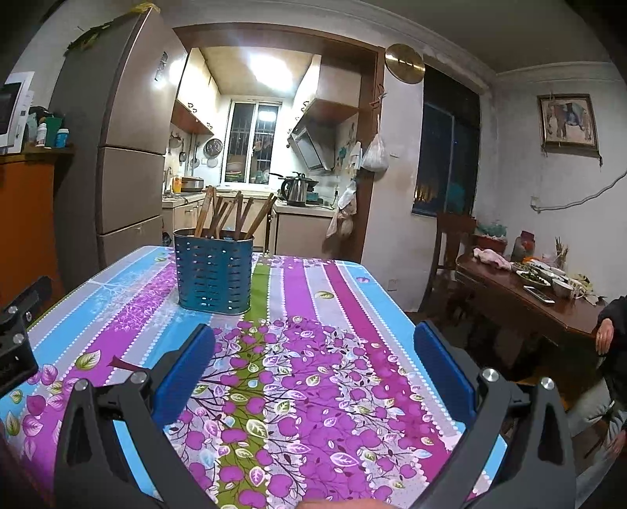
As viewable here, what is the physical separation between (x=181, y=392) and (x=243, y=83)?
11.613 ft

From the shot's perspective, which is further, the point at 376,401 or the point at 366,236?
the point at 366,236

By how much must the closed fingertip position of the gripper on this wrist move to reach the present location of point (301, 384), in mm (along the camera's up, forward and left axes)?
(-128, 156, 19)

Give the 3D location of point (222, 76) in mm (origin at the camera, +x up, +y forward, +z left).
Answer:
(2298, 2216, 1162)

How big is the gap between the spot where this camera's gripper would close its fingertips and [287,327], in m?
0.295

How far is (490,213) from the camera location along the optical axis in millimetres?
1811

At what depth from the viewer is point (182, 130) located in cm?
248.7

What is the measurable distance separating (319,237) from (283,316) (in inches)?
57.23

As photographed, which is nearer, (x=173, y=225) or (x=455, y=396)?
(x=455, y=396)

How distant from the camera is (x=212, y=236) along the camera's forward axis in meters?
0.383

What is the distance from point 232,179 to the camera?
3417mm

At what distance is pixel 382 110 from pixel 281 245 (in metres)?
1.251

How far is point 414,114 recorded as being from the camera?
1.437 metres

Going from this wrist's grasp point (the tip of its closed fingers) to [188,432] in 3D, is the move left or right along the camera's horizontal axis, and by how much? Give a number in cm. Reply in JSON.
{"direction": "left", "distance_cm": 13.5}

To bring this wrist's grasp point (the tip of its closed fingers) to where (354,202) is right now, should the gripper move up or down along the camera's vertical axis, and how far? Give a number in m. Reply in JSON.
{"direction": "up", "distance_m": 0.425}

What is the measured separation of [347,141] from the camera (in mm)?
1945

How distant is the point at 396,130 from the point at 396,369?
160.7cm

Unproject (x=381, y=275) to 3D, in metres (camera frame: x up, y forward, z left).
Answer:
(-0.119, 1.754, -0.500)

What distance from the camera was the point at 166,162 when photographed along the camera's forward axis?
88.22 inches

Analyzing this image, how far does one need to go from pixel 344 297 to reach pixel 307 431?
359 mm

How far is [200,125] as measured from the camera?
7.780 feet

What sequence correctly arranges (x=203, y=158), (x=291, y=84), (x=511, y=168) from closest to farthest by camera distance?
(x=511, y=168) < (x=291, y=84) < (x=203, y=158)

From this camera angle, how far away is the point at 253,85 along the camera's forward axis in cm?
256.9

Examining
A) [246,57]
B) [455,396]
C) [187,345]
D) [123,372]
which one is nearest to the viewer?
[455,396]

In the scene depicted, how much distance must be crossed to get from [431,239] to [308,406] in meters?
1.840

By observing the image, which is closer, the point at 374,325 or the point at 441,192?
the point at 374,325

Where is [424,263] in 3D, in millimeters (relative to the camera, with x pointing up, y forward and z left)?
(-37, 1837, -900)
